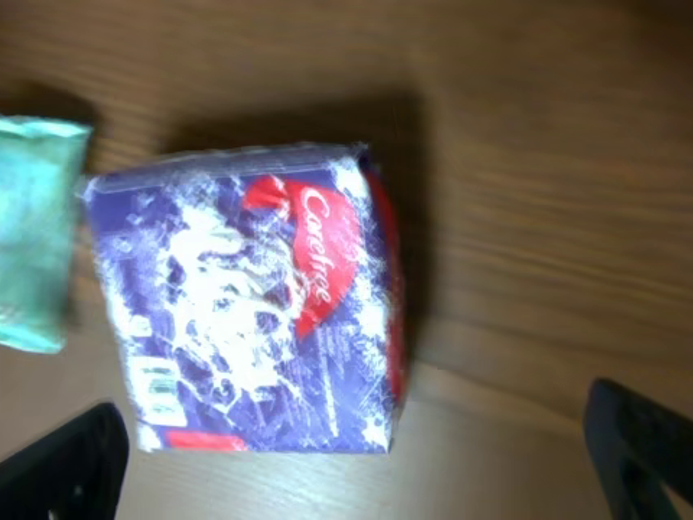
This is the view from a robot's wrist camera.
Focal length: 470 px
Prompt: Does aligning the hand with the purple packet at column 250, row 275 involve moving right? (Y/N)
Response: N

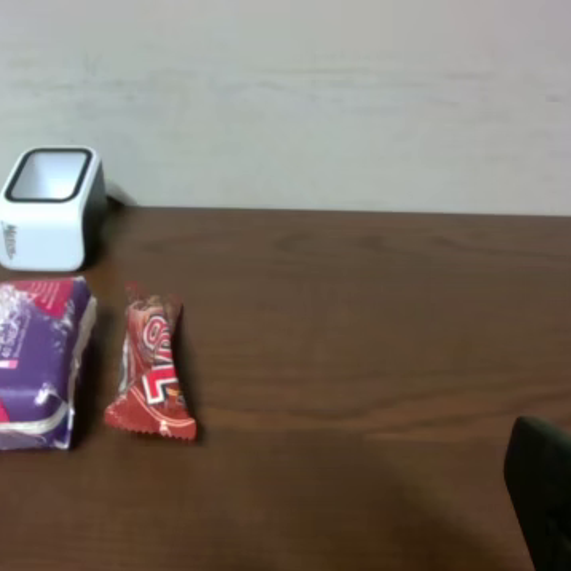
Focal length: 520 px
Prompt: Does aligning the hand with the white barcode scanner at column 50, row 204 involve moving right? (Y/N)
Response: N

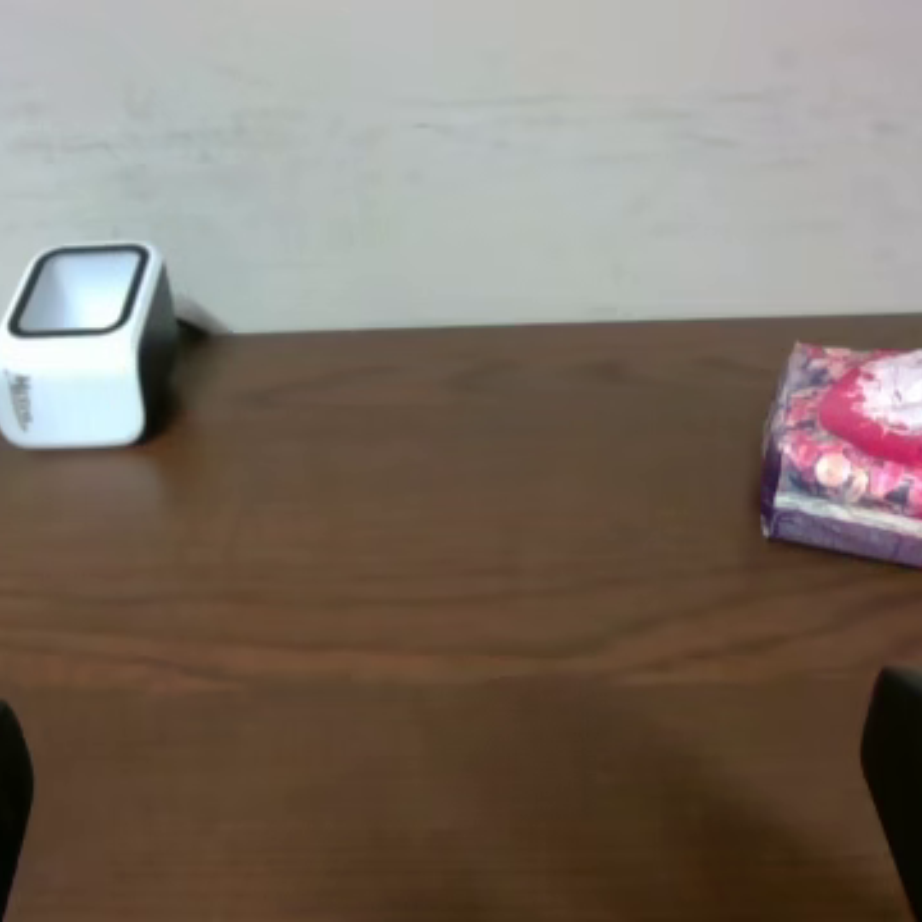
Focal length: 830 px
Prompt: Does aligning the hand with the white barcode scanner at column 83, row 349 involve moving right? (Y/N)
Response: N

